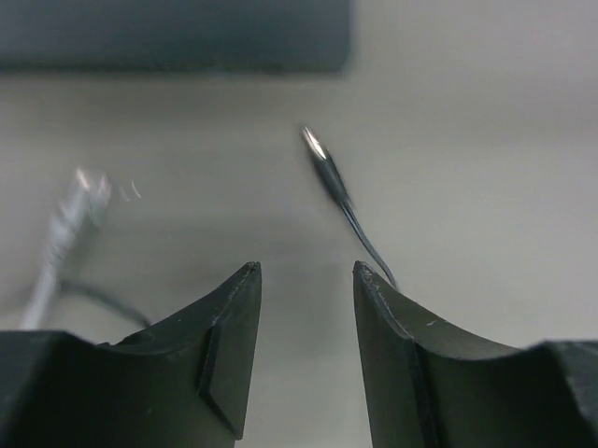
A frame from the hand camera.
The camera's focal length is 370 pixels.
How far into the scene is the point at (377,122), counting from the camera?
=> 157 mm
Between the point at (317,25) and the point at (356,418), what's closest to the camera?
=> the point at (317,25)
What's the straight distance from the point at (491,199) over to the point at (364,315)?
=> 91 mm
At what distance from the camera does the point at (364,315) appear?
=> 119 mm
